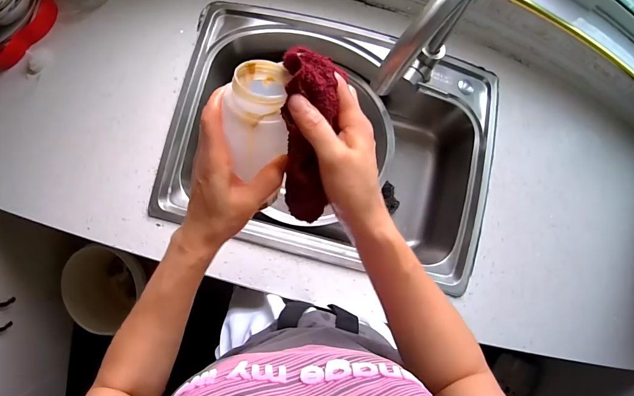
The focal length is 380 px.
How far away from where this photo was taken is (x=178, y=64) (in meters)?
0.629

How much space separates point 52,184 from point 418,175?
2.497ft

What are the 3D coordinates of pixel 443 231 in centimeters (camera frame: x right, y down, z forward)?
(27.6, 6.7, 78.3)

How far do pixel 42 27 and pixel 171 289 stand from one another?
2.393 feet

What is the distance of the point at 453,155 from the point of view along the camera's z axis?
794mm

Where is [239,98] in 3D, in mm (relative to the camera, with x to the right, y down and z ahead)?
(-57, -77, 276)

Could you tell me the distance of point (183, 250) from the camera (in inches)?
12.69

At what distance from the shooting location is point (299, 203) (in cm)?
32.1

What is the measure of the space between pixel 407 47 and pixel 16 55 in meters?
0.810

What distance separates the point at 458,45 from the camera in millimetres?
675

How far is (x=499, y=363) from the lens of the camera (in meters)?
1.154

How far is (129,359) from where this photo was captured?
0.311 meters

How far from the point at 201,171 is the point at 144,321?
158 mm

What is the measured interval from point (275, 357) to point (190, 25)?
630 millimetres

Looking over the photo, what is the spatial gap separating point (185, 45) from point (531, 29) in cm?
67.5

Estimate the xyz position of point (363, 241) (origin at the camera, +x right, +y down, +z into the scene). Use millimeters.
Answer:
(39, 35, 311)

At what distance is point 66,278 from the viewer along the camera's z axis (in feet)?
3.288

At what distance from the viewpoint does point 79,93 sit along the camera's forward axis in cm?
61.1
